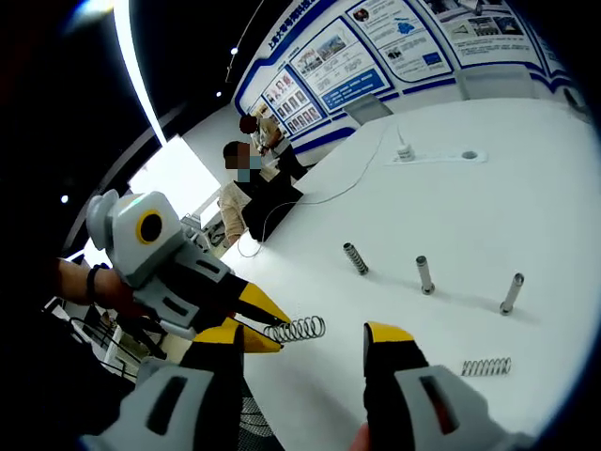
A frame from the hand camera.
What's the depth of the point at column 386, row 206 in this frame? Answer: 0.36 m
Estimate depth: the point at column 255, row 81. Answer: 2.78 m
How far is the point at column 194, row 143 from where the picture was taken? Answer: 3.70 m
Is the point at column 349, row 163 nearer the camera than the point at column 168, row 170 is? Answer yes or no. Answer: Yes
What is the true 3D distance from the point at column 255, row 81 to the point at column 281, row 97? Answer: 0.69 m
The point at column 390, row 126: more than 1 m from the lens or not? Answer yes or no. Answer: No
What's the depth of the point at column 281, row 97 in this frame? Answer: 2.80 m
In the actual world, the point at column 386, row 206 is how far from the point at column 390, row 126? Answer: 0.60 m
